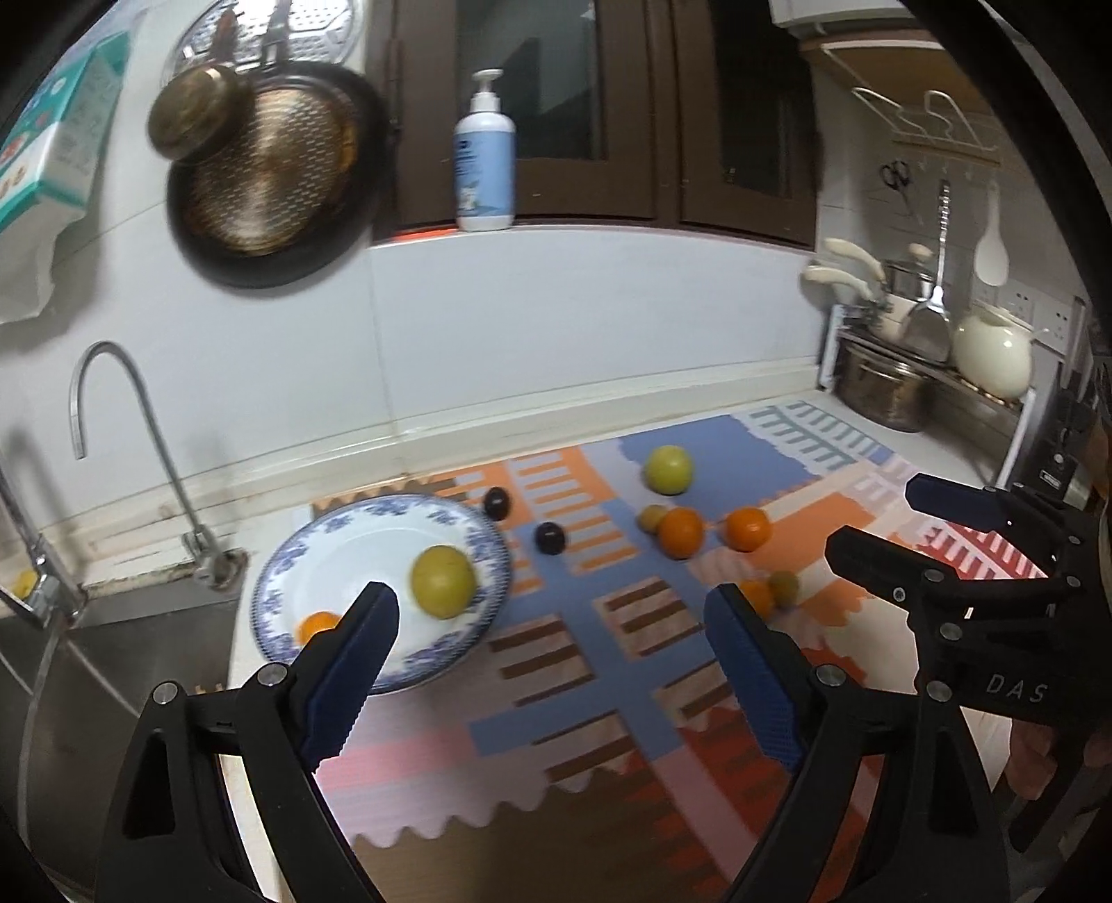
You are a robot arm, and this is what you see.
If the orange near (681, 528) stays put and the soap bottle near (484, 151) is nudged so they separate, which way is the soap bottle near (484, 151) nudged, left or right, as the camera sees it?
left
For a viewer looking at a mirror reflection of this photo, which item sits on the right-hand side, the yellow fruit near (442, 578) or the orange near (681, 528)?
the yellow fruit
